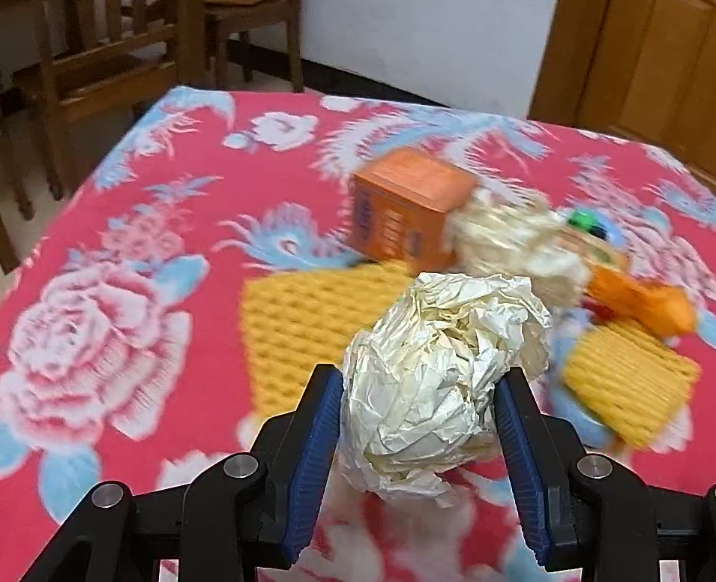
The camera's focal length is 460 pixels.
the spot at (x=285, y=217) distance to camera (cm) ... 28.8
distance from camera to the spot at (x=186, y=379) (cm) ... 20.0
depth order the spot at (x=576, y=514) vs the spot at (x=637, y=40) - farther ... spot at (x=637, y=40)
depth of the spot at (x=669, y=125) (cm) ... 121.8
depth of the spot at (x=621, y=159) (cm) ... 39.7
